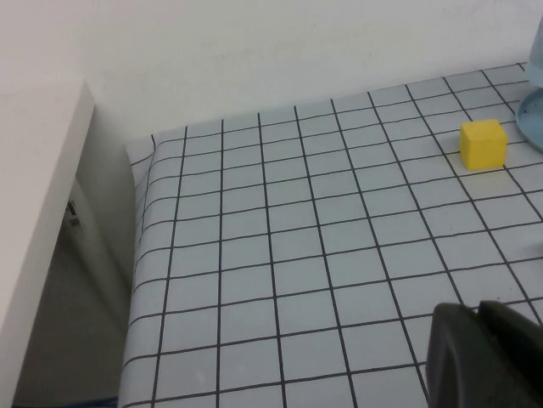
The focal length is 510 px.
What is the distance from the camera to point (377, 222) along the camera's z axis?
50.4 centimetres

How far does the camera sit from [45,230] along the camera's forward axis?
45.7 cm

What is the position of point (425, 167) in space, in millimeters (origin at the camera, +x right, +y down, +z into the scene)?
(164, -45, 558)

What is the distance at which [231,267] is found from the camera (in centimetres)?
49.0

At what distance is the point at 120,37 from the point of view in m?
0.629

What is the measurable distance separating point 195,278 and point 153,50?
1.030ft

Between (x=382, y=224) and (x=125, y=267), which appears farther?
(x=125, y=267)

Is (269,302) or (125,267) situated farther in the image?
(125,267)

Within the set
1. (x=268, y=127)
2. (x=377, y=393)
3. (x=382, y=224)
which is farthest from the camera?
(x=268, y=127)

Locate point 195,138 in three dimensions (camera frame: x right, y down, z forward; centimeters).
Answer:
(-10.4, -9.3, 68.4)

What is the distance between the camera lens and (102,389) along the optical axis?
3.503 feet

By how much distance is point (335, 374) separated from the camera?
15.21 inches

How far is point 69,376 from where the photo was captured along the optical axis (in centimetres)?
103.1

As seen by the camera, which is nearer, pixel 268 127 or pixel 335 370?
pixel 335 370

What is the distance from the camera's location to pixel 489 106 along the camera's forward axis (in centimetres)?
62.9

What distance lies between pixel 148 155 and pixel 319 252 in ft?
1.060

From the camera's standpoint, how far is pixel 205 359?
41.4 cm

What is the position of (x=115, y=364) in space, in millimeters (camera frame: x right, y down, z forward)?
(-306, 302, 1008)

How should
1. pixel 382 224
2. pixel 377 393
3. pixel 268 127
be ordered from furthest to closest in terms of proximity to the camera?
pixel 268 127 > pixel 382 224 > pixel 377 393

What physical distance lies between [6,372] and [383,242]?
1.055ft

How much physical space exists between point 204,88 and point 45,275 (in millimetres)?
343

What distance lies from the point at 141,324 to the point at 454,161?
361mm

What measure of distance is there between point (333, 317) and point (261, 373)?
75 mm
